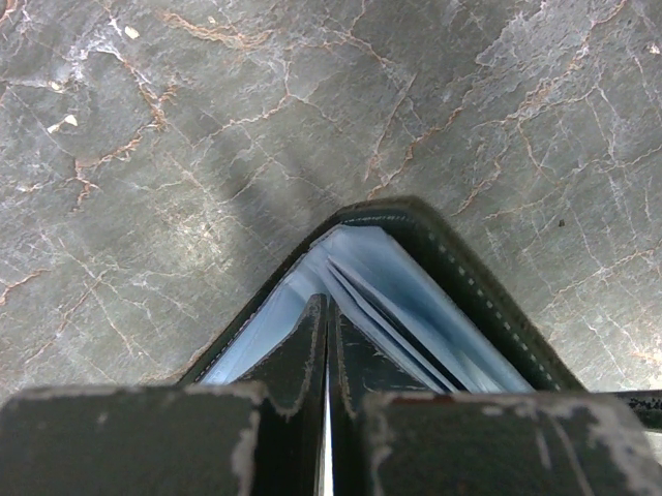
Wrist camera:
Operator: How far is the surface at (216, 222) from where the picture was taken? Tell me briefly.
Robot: Around 14.5 centimetres.
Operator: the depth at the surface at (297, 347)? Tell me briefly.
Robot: 9.7 centimetres.
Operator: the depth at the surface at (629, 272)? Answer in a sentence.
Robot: The depth is 16.5 centimetres.
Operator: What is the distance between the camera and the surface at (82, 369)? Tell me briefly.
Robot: Depth: 15.2 centimetres.
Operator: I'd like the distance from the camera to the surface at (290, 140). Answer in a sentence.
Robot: Its depth is about 14.1 centimetres.
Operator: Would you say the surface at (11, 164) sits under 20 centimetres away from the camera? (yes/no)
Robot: Yes
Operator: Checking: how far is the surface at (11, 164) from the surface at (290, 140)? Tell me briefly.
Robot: About 8.4 centimetres apart.
